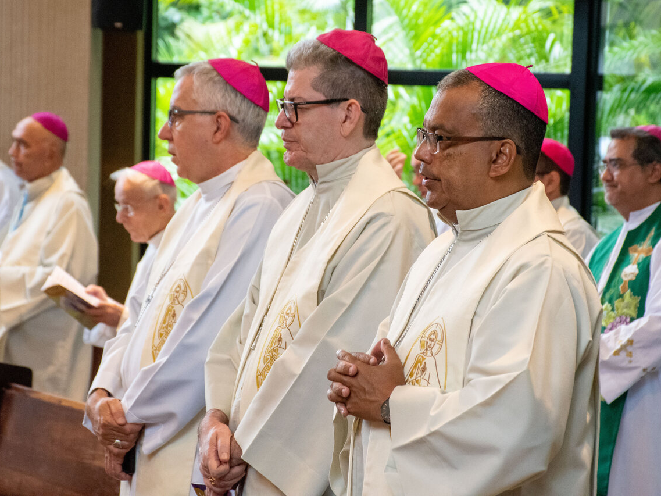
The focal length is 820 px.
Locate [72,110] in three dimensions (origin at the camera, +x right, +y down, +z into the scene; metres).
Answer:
(-1.97, -1.05, 6.22)

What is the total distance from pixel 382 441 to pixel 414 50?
5.13 meters

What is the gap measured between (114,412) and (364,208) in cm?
118

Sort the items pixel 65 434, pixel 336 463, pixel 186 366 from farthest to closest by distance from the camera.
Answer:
pixel 65 434
pixel 186 366
pixel 336 463

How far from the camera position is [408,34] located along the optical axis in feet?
21.6

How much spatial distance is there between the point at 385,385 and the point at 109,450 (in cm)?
146

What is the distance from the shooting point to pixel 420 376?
1.93m

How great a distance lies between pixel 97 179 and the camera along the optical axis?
21.2 ft

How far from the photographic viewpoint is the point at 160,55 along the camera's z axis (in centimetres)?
687

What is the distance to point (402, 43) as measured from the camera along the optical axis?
660 centimetres

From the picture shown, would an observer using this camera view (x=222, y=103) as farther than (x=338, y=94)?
Yes

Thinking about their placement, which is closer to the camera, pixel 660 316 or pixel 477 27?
pixel 660 316

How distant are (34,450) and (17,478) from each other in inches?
6.2

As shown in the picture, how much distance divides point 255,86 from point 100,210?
3.74m

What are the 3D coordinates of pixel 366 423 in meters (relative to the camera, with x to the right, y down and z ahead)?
(0.09, 0.43, 1.99)

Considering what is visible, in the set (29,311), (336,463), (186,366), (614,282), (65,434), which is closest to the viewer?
(336,463)

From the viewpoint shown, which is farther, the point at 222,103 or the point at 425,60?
the point at 425,60

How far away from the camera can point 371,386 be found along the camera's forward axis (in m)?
1.91

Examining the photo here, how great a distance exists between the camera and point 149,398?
9.09ft

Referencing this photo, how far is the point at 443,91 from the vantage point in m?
2.04

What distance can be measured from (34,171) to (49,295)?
2.14 m

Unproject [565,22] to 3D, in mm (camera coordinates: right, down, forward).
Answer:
(1825, -1744, 6359)

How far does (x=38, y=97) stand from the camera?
617 cm
